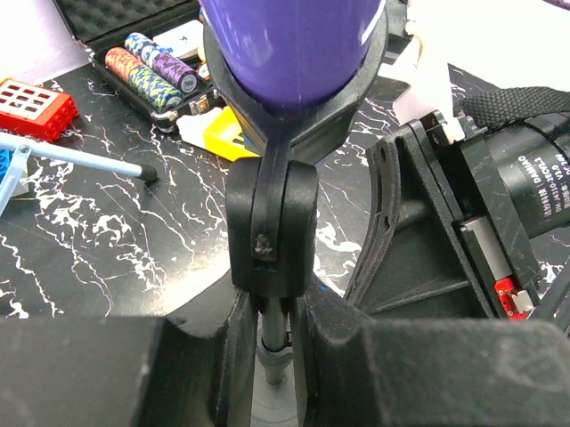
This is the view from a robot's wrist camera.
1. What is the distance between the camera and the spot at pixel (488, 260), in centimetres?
Roughly 14.8 cm from the viewpoint.
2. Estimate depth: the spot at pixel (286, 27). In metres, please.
Its depth is about 0.060 m.
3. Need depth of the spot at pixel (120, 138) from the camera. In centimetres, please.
47.9 cm from the camera.
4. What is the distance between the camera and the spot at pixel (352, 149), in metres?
I'd say 0.466 m.
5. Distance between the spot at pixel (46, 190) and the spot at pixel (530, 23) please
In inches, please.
Just about 27.1 in.
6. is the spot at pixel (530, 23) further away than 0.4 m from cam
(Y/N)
Y
